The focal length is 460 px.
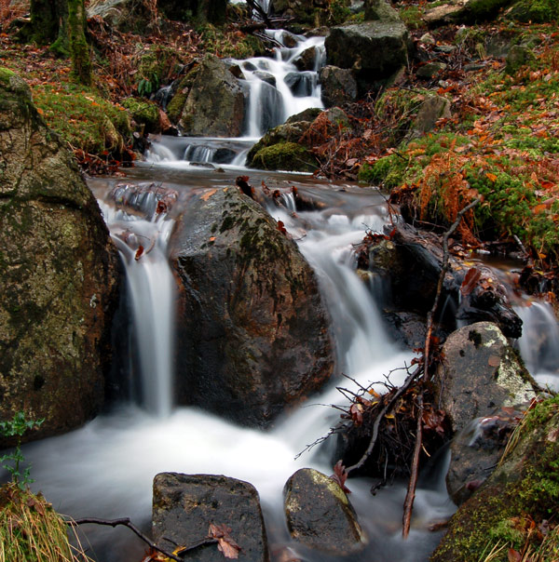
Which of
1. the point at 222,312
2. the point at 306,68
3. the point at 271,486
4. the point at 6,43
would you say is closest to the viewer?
the point at 271,486

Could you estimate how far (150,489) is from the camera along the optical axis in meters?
3.25

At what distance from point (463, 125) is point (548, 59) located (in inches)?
122

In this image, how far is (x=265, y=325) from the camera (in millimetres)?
3936

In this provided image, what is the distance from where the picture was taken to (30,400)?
332 cm

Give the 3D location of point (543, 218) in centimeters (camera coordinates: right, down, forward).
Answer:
(307, -73, 530)

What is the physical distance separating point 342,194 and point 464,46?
960cm

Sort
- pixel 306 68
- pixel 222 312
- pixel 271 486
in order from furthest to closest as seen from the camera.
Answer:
pixel 306 68 → pixel 222 312 → pixel 271 486

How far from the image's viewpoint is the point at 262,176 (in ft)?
26.7

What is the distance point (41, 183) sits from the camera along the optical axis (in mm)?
3574

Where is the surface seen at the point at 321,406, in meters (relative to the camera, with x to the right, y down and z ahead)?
(0.38, 1.12, 4.07)

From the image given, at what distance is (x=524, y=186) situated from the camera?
568 centimetres

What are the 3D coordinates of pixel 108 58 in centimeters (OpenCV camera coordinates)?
(-485, -632, 1294)

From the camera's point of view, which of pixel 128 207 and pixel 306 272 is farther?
pixel 128 207

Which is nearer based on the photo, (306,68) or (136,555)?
(136,555)

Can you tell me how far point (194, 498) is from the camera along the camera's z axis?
2691 mm

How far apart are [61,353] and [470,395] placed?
10.3 feet

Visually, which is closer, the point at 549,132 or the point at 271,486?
the point at 271,486

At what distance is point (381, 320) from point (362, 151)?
5187 millimetres

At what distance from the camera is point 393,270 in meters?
5.18

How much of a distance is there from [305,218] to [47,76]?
25.3 ft

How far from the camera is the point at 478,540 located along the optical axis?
84.0 inches

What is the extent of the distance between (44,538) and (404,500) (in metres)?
2.19
